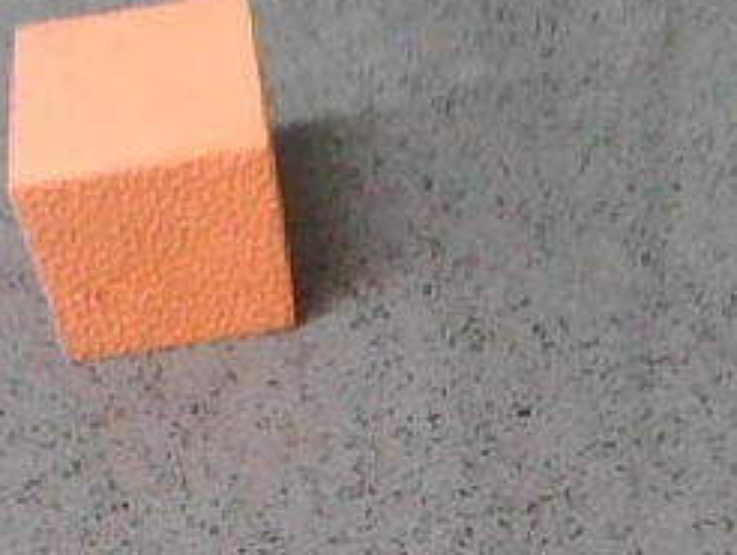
Query: Next: overall length of the orange cube. (Unit: millimetres)
Result: Maybe 83 mm.
Query: How much is the width of the orange cube (millimetres)?
Result: Something like 59 mm.
